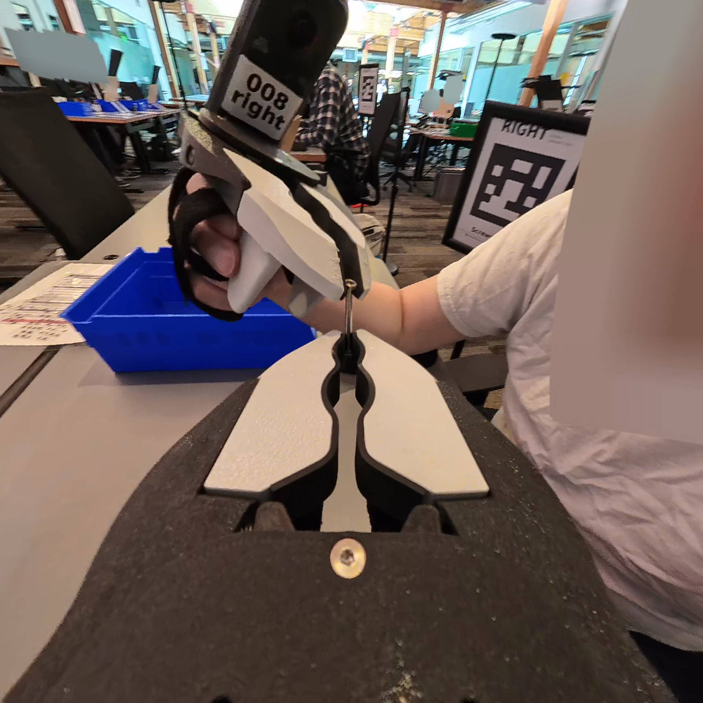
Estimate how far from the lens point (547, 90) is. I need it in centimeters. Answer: about 218.5 cm
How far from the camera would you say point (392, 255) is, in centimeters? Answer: about 255.7 cm
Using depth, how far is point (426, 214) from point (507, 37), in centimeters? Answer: about 370.6 cm
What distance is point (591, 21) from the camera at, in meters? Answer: about 4.550 m
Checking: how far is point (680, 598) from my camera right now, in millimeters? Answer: about 258 mm
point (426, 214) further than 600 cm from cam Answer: no
